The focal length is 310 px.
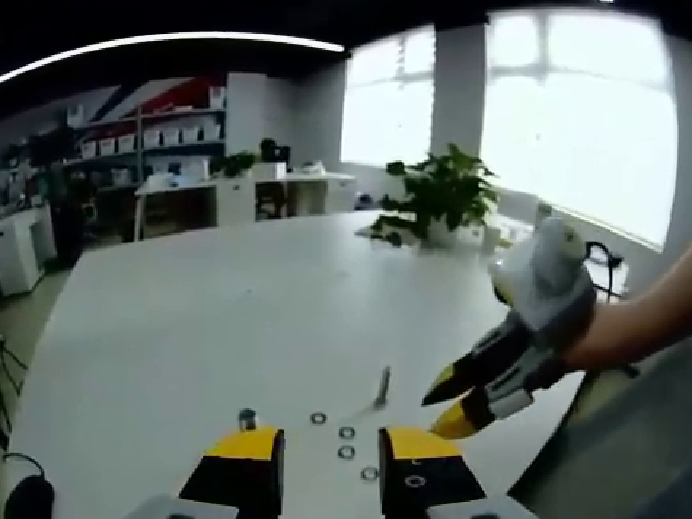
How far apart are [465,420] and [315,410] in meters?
0.20

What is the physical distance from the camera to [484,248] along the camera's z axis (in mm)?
1070

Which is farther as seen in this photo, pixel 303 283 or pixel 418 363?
pixel 303 283

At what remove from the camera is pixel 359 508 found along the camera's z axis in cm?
22.3

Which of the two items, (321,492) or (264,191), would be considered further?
(264,191)

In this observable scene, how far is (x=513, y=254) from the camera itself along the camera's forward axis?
20.3 centimetres

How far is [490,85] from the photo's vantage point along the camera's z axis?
2318 millimetres

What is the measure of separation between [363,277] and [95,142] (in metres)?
5.24

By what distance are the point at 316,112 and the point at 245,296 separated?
4.79 metres

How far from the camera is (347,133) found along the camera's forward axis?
13.703 ft

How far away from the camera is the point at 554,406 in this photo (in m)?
0.35

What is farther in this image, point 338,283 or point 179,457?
point 338,283

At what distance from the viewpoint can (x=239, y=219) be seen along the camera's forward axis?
294.3cm

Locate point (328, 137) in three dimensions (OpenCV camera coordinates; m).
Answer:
(-0.248, -1.894, 4.527)

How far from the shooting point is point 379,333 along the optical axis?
0.52m

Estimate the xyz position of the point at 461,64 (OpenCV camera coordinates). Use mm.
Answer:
(1158, -1960, 2475)

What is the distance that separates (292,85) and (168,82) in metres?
2.27

